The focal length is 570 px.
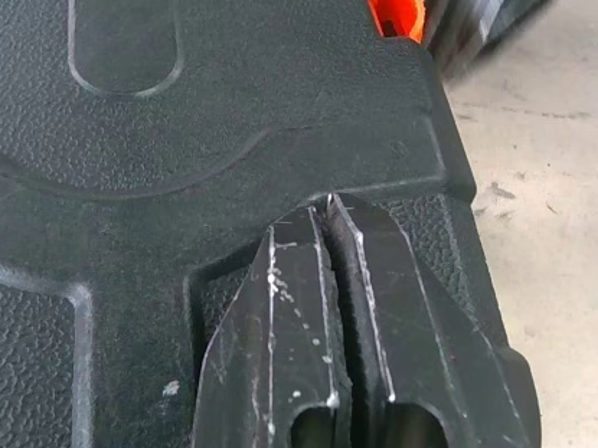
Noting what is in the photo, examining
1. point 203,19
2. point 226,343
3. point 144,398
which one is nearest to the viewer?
point 226,343

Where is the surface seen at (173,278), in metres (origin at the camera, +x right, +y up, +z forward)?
(-0.021, -0.009, 0.097)

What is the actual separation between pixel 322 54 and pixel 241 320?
9.4 centimetres

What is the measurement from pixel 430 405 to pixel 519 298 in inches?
3.76

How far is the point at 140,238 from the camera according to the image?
102 mm

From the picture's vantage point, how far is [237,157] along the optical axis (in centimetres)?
11.7

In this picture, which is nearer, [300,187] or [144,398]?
[144,398]

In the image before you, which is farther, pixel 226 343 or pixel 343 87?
pixel 343 87

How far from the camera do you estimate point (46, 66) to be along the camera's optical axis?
129 millimetres

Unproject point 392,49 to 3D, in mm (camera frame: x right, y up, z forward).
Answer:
(25, 47, 151)

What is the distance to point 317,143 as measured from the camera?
0.403ft

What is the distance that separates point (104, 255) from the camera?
0.326 ft

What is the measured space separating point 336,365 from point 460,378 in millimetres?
13

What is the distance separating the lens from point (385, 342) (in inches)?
2.48

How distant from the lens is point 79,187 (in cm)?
11.0

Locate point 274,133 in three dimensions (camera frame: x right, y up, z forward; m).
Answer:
(-0.005, 0.020, 0.123)

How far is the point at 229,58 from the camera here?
0.137m

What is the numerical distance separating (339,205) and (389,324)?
0.116ft

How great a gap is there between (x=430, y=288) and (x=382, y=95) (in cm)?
8.0

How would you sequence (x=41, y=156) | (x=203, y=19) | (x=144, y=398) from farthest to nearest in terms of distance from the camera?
(x=203, y=19), (x=41, y=156), (x=144, y=398)

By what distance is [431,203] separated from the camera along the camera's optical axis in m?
0.130

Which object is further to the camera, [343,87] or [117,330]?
[343,87]

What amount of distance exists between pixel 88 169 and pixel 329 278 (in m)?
0.064
